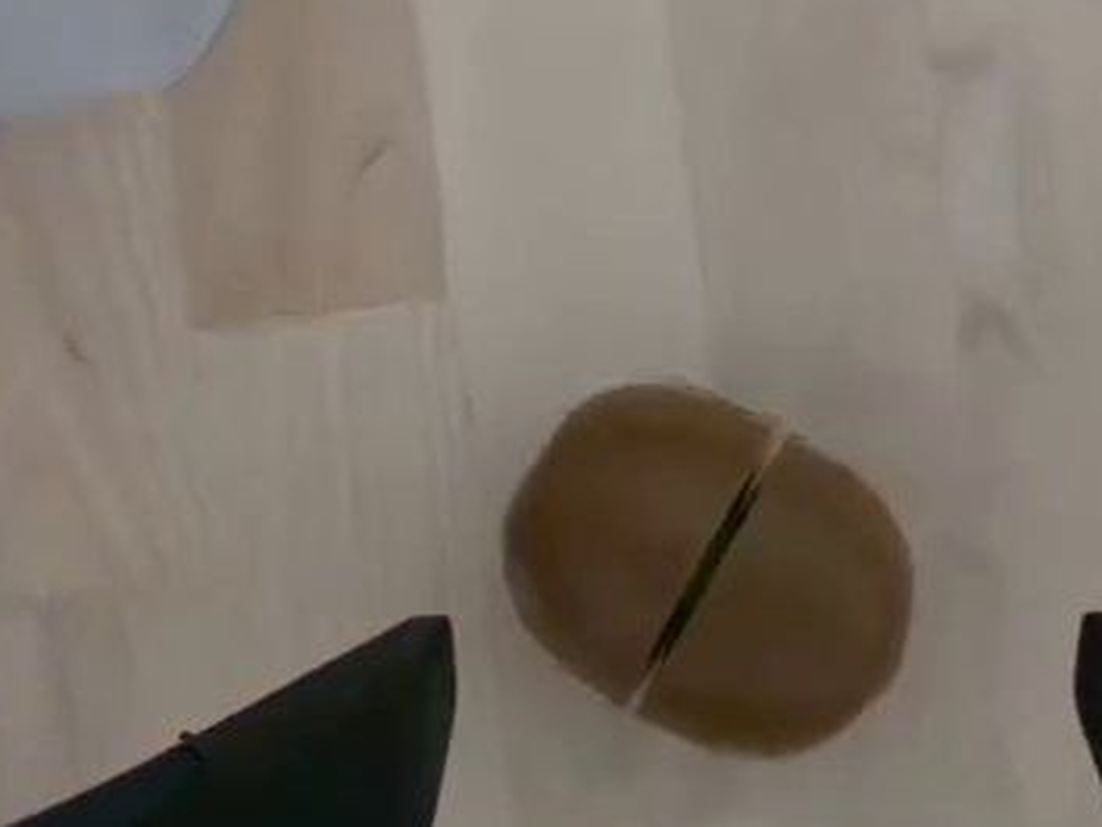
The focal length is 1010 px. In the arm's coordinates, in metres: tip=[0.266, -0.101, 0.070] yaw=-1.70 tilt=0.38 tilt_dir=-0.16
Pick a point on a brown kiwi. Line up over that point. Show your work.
Brown kiwi: at (707, 553)
Where the gripper would land: (736, 611)
Error right in the image: about -0.005 m
Error up in the image: about 0.008 m
Image right, in the arm's axes = (cos(yaw), sin(yaw)) = (cos(-1.70), sin(-1.70)) = (-0.129, -0.992)
Image up, in the arm's axes = (-sin(yaw), cos(yaw)) = (0.992, -0.129)
Move = error right * image right + error up * image up = -0.005 * (-0.129, -0.992) + 0.008 * (0.992, -0.129) = (0.009, 0.004) m
Goal = tip + move = (0.266, -0.101) + (0.009, 0.004) = (0.275, -0.097) m
Length of the move = sqrt(0.009^2 + 0.004^2) = 0.010 m
Lined up before moving (within 0.02 m)? 0.010 < 0.02, so yes
